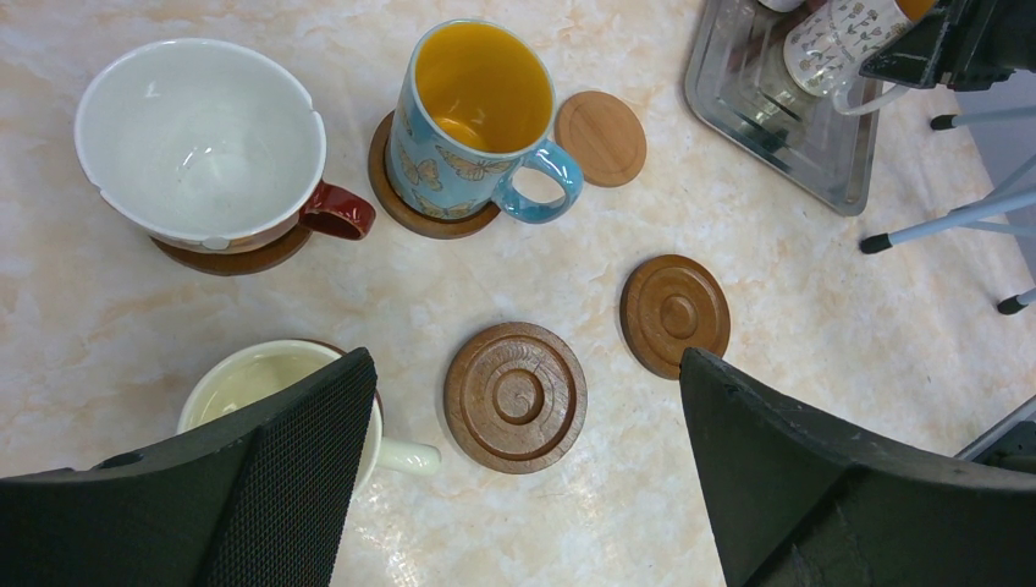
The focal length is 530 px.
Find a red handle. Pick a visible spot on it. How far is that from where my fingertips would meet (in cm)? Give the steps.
Where the fingertips would meet: at (526, 362), depth ≈ 14.9 cm
Red handle: at (336, 210), depth ≈ 29.3 cm
Ahead = object depth - fingertip depth = 29.3 - 14.9 = 14.4 cm
Right of the fingertips ≈ -10.6 cm
Down from the fingertips ≈ -6.5 cm
Straight-line distance = √(ahead² + right² + down²) = √(14.4² + (-10.6)² + (-6.5)²) = 19.0 cm
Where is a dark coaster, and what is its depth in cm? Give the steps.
Position in the image: (516, 384)
Opposite edges: (516, 323), (516, 472)
Apparent size = 472 - 323 = 149 px
Actual size ≈ 10.7 cm
Distance = focal length × actual size / apparent size = 530 × 10.7 / 149 = 38.1 cm
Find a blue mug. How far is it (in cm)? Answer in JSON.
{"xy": [473, 119], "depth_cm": 38.8}
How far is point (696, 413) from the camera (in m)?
0.134
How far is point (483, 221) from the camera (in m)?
0.403
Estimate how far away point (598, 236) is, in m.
0.451
